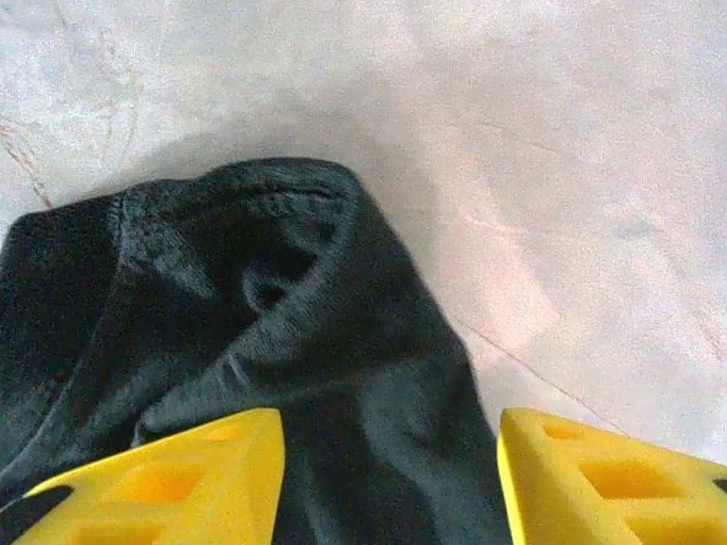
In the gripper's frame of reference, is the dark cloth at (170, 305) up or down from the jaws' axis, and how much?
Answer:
up by 1.8cm
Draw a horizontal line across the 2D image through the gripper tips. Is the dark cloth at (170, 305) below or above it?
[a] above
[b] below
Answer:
[a] above
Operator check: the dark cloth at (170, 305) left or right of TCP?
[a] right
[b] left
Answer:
[b] left
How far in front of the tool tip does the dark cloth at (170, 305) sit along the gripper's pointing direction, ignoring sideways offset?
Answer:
1.7cm
